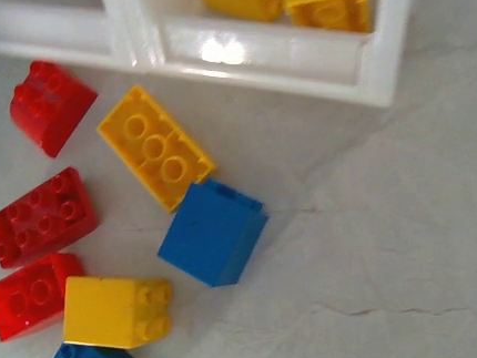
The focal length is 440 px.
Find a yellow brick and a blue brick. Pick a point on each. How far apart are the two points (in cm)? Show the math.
Yellow brick: pixel (110, 313), depth: about 20.4 cm
Blue brick: pixel (219, 222), depth: about 19.4 cm
Difference across the image: about 6.8 cm
Depth difference = 20.4 - 19.4 = 1.0 cm
Distance = sqrt(difference across the image^2 + depth difference^2) = sqrt(6.8^2 + 1.0^2) = 6.9 cm
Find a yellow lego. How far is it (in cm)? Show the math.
Pixel: (152, 144)
Edge pixels: (131, 169), (177, 125)
Size in pixels = sqrt((177 - 131)^2 + (169 - 125)^2) = 64 px
True size: about 3.3 cm
Depth = focal length * true size / size in pixels = 440 * 3.3 / 64 = 22.7 cm
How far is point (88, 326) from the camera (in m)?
0.21
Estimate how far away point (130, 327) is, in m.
0.20
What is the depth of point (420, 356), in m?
0.20
